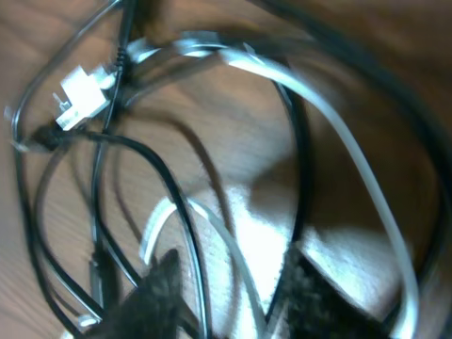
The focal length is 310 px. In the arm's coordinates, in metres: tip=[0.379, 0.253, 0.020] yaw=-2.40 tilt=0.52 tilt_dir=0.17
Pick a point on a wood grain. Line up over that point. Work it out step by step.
Wood grain: at (451, 43)
Going straight down, the gripper lands at: (256, 248)
Error right in the picture ≈ 0.055 m
Error up in the picture ≈ 0.069 m
Picture right, in the arm's axes = (cos(yaw), sin(yaw)) = (cos(-2.40), sin(-2.40)) = (-0.737, -0.675)
Picture up, in the arm's axes = (-sin(yaw), cos(yaw)) = (0.675, -0.737)
Move = error right × picture right + error up × picture up = 0.055 × (-0.737, -0.675) + 0.069 × (0.675, -0.737) = (0.006, -0.088) m
New position = tip + move = (0.379, 0.253) + (0.006, -0.088) = (0.385, 0.165) m
Length of the move = √(0.006² + (-0.088)²) = 0.088 m
Lined up to begin with (within 0.02 m)? 0.088 ≥ 0.02, so no
